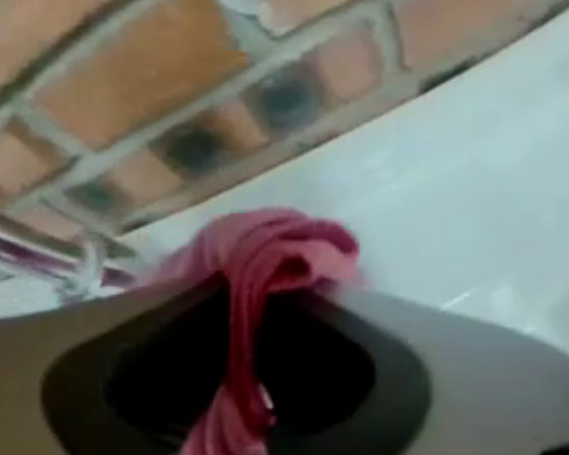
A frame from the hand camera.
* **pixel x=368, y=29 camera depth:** 14 cm
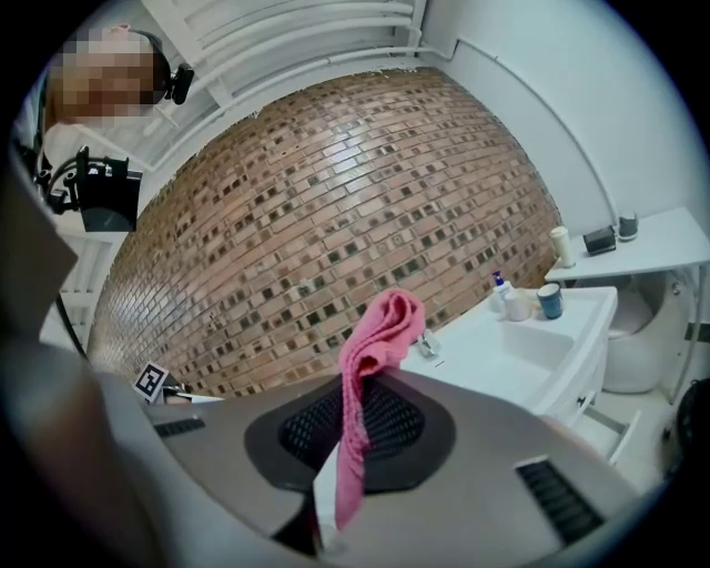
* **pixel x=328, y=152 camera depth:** 70 cm
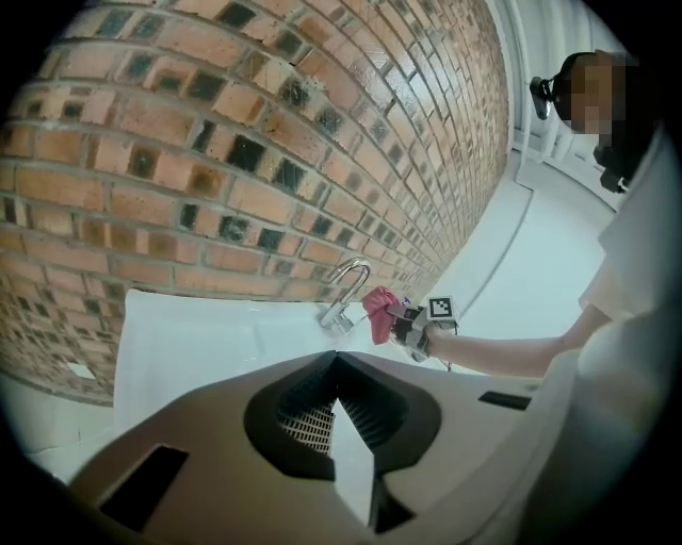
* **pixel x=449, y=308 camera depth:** 34 cm
